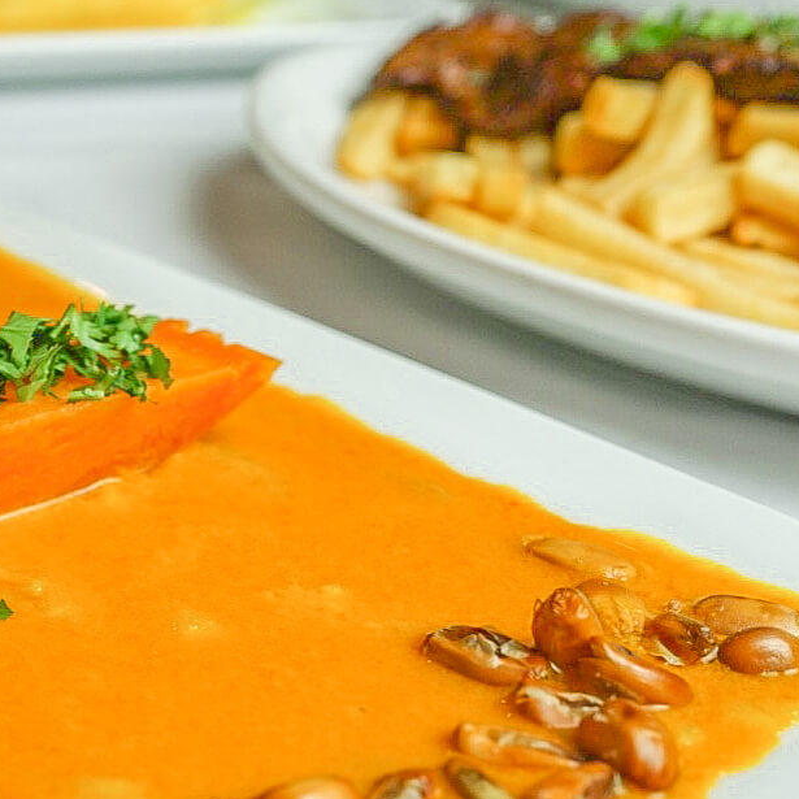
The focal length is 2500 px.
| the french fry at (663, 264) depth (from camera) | 45.5 cm |
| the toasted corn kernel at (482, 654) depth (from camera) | 34.9 cm |
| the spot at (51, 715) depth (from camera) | 34.1 cm |
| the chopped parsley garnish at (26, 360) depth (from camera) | 38.7 cm |
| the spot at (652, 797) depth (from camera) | 32.5 cm |
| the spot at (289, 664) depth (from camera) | 35.2 cm |
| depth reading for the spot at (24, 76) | 61.7 cm |
